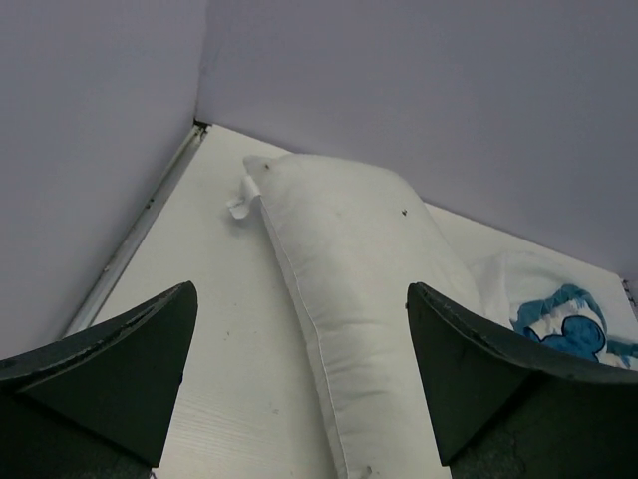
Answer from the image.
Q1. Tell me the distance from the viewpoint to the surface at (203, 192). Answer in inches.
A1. about 29.8 inches

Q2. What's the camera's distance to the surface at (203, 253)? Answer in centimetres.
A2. about 67.7 centimetres

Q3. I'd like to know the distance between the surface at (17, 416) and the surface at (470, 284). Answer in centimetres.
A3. about 62.0 centimetres

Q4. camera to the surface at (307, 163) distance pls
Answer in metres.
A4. about 0.664 metres

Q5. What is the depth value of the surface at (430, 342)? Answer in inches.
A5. about 4.8 inches

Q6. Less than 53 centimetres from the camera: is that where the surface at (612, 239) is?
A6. no

